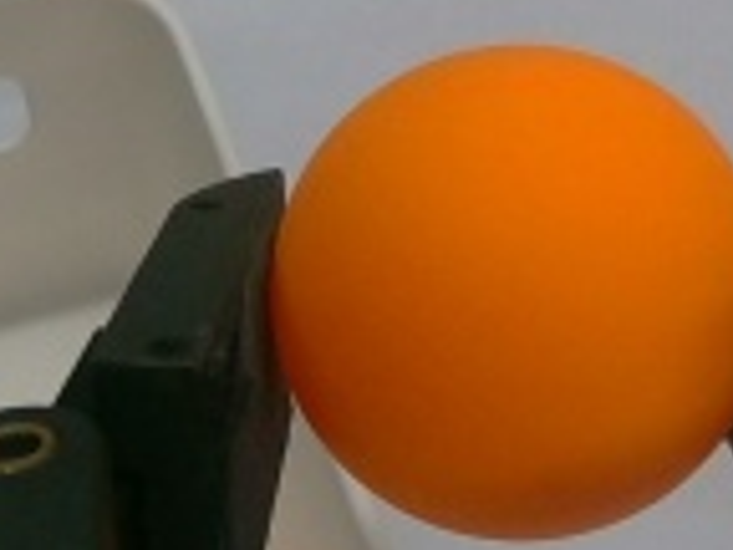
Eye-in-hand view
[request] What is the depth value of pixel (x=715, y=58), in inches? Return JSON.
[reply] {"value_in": 13.2}
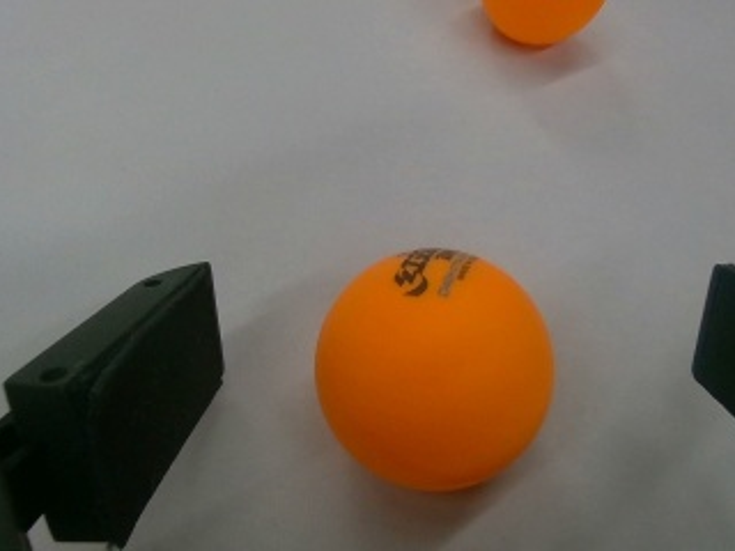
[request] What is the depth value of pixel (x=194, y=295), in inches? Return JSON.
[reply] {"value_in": 3.2}
